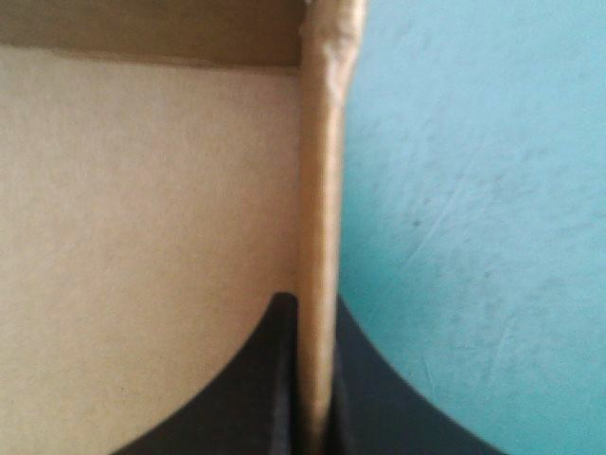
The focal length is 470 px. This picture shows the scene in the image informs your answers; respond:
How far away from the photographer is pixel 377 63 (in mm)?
170

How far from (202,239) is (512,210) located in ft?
0.373

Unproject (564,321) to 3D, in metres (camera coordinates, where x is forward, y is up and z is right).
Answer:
(0.168, -0.041, 0.093)

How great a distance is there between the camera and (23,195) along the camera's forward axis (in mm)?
178

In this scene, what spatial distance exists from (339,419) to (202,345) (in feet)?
0.387

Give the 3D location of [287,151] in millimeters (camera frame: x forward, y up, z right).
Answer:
(171, 20, -5)

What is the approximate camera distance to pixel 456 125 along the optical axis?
0.169m

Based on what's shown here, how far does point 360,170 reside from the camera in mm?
171

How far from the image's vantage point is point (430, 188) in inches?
6.70

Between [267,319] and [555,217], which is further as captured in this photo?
[555,217]

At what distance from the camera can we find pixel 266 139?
0.171 metres

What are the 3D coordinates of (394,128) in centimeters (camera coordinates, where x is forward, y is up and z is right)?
(17.0, 2.8, 3.4)

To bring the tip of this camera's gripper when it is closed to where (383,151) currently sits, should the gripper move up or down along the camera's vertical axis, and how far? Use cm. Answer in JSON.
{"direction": "up", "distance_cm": 5.2}

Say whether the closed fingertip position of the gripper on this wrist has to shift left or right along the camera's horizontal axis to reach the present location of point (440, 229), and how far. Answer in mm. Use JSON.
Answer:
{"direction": "right", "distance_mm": 49}

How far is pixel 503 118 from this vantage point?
168mm

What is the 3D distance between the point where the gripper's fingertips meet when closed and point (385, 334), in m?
0.060

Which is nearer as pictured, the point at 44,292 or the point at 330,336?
the point at 330,336

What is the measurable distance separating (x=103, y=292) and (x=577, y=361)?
0.175m

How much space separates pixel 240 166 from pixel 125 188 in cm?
4.4

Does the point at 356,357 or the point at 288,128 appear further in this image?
the point at 288,128

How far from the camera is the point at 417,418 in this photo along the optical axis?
0.069 metres

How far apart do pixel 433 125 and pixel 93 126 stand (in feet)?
0.409

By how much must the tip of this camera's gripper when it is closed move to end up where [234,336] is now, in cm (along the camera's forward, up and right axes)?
(5.5, -1.7, -2.7)

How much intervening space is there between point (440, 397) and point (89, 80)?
0.567ft

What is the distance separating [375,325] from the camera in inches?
6.81
